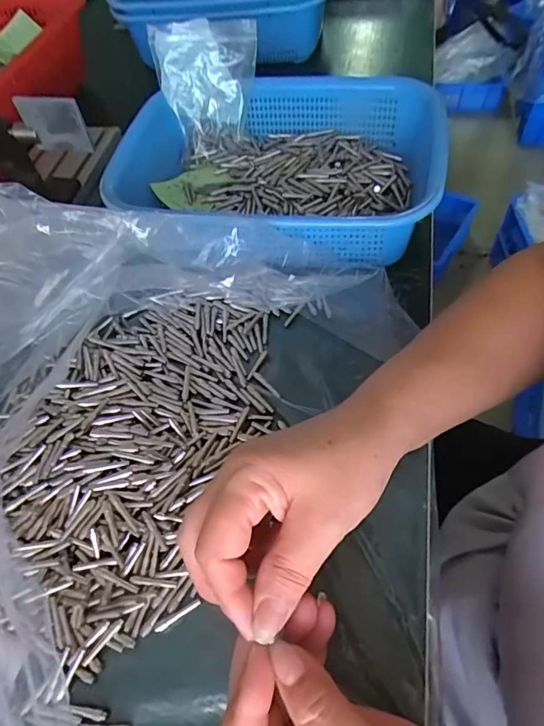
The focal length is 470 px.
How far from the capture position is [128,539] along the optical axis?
30.3cm

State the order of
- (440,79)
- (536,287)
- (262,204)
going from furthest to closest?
(440,79)
(262,204)
(536,287)

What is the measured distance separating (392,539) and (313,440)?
0.374ft

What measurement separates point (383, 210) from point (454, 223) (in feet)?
3.707

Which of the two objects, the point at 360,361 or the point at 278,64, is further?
the point at 278,64

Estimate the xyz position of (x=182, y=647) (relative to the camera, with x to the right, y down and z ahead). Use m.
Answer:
(-0.052, 0.165, 0.273)

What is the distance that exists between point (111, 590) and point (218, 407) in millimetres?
137

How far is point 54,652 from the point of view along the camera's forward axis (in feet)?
0.911

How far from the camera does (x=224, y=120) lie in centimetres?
49.2

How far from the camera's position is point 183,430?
13.43 inches

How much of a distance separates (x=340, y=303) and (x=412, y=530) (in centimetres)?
18.2

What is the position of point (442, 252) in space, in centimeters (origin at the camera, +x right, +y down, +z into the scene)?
(51.7, -33.5, 142.5)

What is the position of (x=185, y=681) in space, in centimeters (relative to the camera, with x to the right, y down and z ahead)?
(-4.8, 17.8, 26.4)

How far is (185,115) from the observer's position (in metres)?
0.482

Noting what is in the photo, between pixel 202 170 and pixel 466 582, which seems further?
pixel 202 170

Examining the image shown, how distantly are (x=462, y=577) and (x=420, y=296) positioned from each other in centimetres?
23.3

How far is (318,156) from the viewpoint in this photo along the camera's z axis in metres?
0.472

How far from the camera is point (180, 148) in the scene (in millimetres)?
516

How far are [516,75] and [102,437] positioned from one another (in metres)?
1.928

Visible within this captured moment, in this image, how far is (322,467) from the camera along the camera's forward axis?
0.219m

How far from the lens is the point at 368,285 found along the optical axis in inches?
15.12

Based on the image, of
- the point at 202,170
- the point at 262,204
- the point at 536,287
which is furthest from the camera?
the point at 202,170

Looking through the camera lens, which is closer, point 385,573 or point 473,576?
point 385,573
